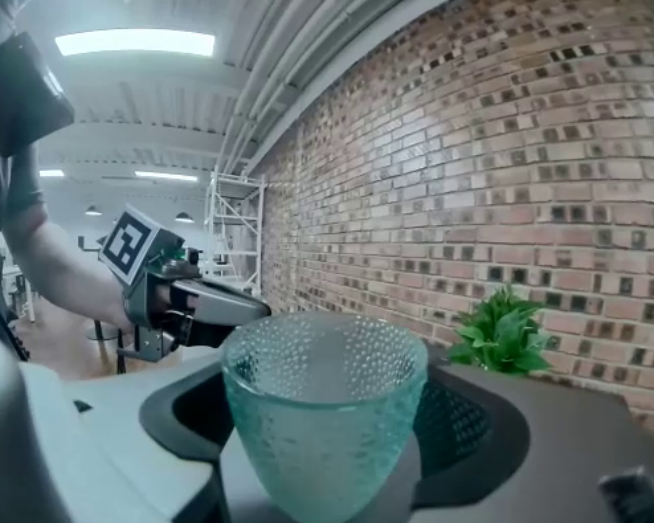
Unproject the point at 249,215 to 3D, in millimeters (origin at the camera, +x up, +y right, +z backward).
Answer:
(689, -1152, -2803)

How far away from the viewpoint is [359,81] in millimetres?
963

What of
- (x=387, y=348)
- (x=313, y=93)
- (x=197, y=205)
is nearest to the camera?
(x=387, y=348)

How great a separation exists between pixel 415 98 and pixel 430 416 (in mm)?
1071

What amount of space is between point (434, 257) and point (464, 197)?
23.8cm

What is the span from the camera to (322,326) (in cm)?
9.5

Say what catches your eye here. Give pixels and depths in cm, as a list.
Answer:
- cup (325, 416): 4.7 cm

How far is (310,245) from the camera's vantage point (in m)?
1.425

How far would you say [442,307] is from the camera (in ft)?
2.176

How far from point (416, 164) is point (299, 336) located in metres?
0.865

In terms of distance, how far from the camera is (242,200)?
2965 millimetres

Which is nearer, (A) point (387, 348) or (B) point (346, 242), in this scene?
(A) point (387, 348)

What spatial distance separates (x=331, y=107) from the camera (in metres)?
1.197

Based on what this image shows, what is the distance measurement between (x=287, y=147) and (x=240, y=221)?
1200mm

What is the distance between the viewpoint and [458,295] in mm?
615

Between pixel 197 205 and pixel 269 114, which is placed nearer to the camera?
pixel 269 114

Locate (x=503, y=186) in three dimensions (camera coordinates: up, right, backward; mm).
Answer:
(234, 554, -480)

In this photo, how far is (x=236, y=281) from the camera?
8.125 feet
